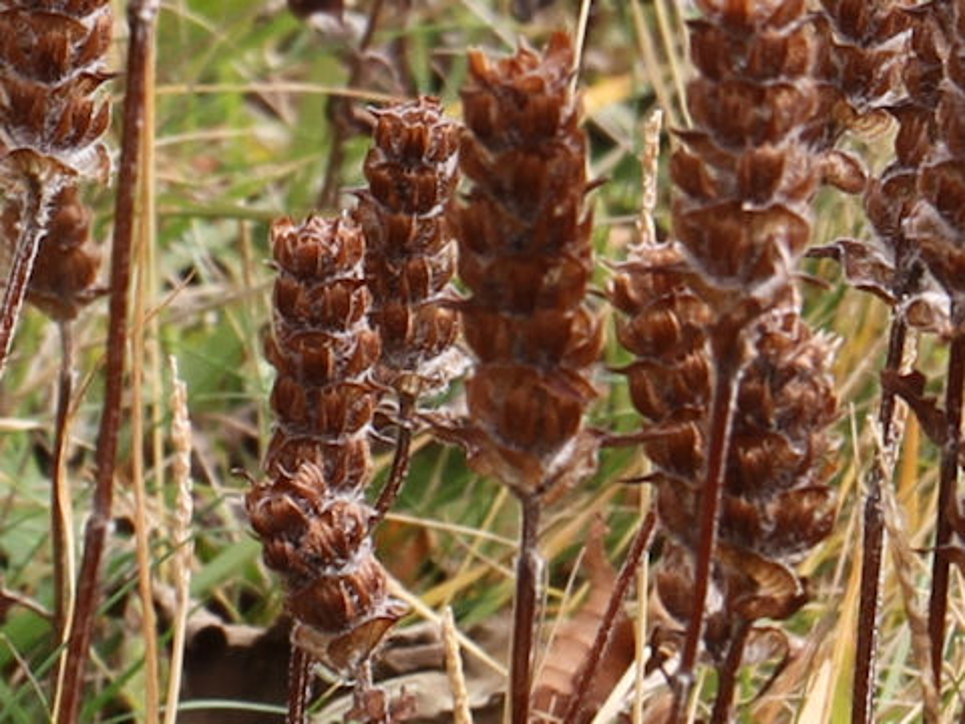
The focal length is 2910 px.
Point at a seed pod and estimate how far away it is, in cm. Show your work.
Position in the image: (527, 272)
Opposite edges: (523, 51), (531, 489)
Span in pixels = √((531 − 523)² + (489 − 51)²) = 438 px
Real span ≈ 3.9 cm
Distance from the camera = focal length × real span ÷ span in pixels = 2910 × 3.9 ÷ 438 = 25.9 cm
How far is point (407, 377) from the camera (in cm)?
31.6
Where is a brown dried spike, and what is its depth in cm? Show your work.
Position in the image: (322, 447)
Opposite edges: (314, 218), (338, 672)
Span in pixels = √((338 − 314)² + (672 − 218)²) = 455 px
Real span ≈ 4.6 cm
Distance from the camera = focal length × real span ÷ span in pixels = 2910 × 4.6 ÷ 455 = 29.4 cm
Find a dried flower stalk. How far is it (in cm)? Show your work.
Position in the image: (413, 260)
Opposite edges: (380, 513), (413, 103)
Span in pixels = √((413 − 380)² + (513 − 103)²) = 411 px
Real span ≈ 4.3 cm
Distance from the camera = focal length × real span ÷ span in pixels = 2910 × 4.3 ÷ 411 = 30.4 cm
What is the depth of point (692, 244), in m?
0.261
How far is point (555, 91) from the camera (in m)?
0.255
